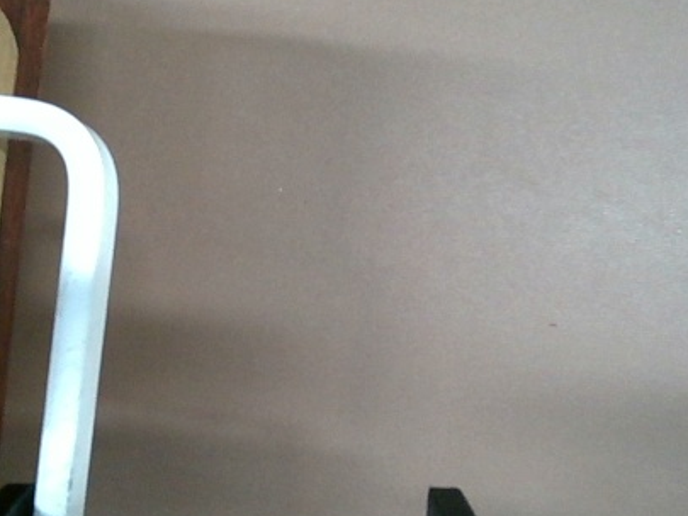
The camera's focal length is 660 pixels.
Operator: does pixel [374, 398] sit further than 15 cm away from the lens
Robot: Yes.
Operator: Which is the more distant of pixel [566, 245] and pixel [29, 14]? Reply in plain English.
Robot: Farther: pixel [566, 245]
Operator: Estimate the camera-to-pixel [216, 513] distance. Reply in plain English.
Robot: Looks like 27.8 cm.
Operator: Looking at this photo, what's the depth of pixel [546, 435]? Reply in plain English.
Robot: Looks like 27.8 cm.
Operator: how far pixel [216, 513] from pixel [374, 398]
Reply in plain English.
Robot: Best guess: 8.5 cm.
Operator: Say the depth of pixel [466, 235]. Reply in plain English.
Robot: 28.0 cm, roughly.
